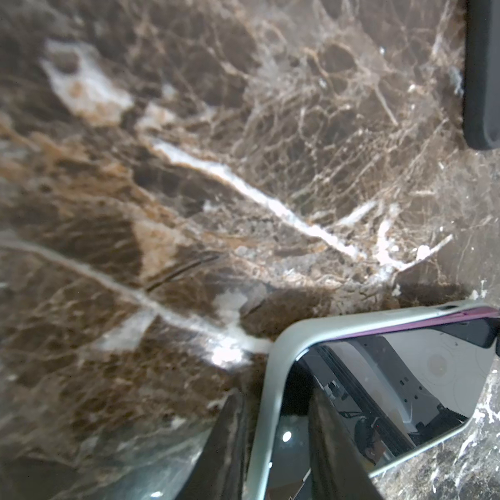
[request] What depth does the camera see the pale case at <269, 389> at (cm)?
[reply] 9.1 centimetres
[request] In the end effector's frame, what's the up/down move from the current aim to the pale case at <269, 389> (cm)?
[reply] 0.9 centimetres up
